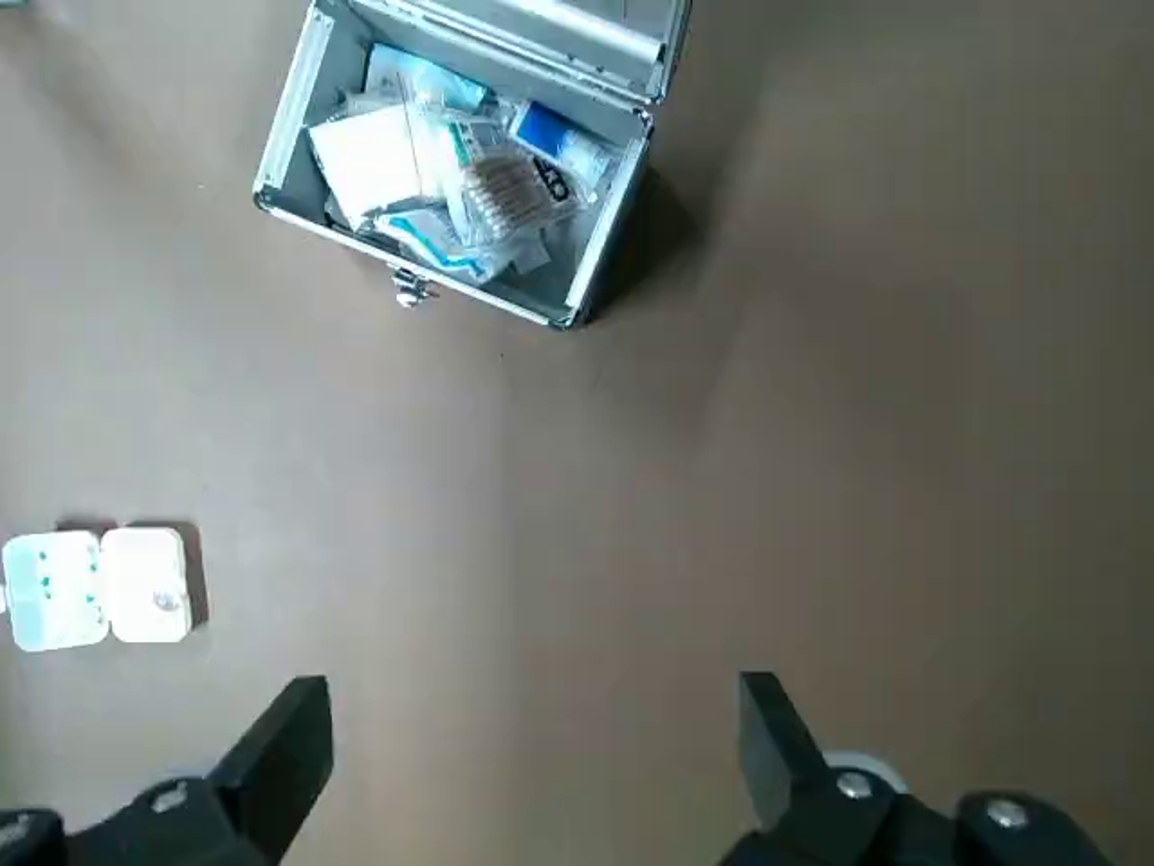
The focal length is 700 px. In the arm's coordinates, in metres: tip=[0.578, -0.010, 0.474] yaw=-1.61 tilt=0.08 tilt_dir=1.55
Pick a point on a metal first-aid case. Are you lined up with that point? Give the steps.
Metal first-aid case: at (595, 62)
Spot straight below the gripper: (613, 435)
Error right in the image ≈ -0.007 m
Error up in the image ≈ 0.264 m
Image right, in the arm's axes = (cos(yaw), sin(yaw)) = (cos(-1.61), sin(-1.61)) = (-0.039, -0.999)
Image up, in the arm's axes = (-sin(yaw), cos(yaw)) = (0.999, -0.039)
Move = error right × image right + error up × image up = -0.007 × (-0.039, -0.999) + 0.264 × (0.999, -0.039) = (0.264, -0.003) m
Target = tip + move = (0.578, -0.010) + (0.264, -0.003) = (0.842, -0.013) m
Distance to move = √(0.264² + (-0.003)²) = 0.264 m
Lined up (within 0.02 m)? 0.264 ≥ 0.02, so no
